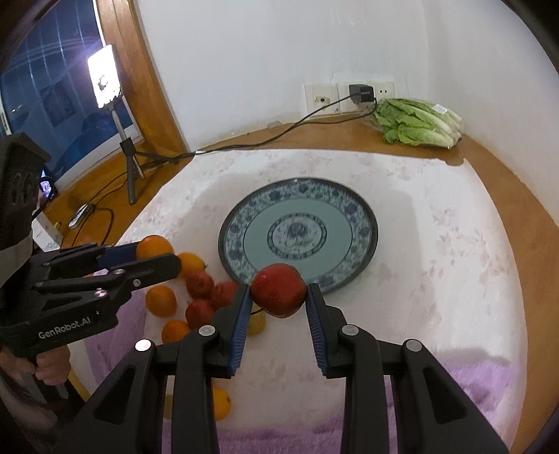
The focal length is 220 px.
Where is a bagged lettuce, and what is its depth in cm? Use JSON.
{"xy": [419, 122], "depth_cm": 32.6}
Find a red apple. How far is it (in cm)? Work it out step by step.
Location: (278, 290)
Endpoints: (257, 271), (301, 306)
Size in pixels = √((301 − 257)² + (306 − 271)²) = 56 px
Real size ≈ 3.0 cm
Distance from the camera = focal length × real size / size in pixels = 220 × 3.0 / 56 = 11.8 cm
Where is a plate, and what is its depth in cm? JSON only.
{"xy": [360, 209], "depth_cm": 23.9}
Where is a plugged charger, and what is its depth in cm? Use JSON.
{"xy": [361, 94], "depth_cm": 39.3}
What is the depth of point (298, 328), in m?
0.176
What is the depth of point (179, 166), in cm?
47.3
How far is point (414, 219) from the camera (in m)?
0.228
